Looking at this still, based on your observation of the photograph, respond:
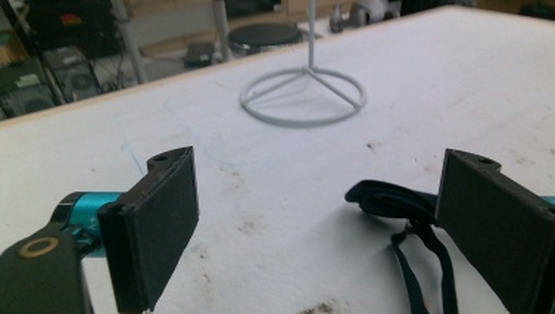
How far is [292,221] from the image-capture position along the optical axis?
0.690ft

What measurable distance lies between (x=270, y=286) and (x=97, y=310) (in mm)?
91

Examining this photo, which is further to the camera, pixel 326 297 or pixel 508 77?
pixel 508 77

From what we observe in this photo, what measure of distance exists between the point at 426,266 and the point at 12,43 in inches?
101.41

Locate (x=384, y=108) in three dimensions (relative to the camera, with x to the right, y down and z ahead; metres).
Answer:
(0.110, -0.050, 0.323)

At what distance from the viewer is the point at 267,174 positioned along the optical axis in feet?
0.82

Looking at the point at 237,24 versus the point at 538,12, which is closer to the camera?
the point at 538,12

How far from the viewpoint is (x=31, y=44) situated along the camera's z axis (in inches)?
85.36

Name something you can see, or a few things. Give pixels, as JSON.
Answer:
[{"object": "bow tie", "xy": [401, 207]}]

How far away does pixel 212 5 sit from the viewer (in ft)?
6.03

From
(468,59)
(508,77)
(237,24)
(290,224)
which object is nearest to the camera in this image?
(290,224)

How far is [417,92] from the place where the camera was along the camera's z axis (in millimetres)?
349

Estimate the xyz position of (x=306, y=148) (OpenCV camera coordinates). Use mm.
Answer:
(26, -8, 274)

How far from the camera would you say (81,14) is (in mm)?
2188

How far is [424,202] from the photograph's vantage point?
0.571 ft

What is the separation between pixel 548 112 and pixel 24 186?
0.47m

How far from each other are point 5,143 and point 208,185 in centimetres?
21.8

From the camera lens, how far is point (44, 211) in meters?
0.23
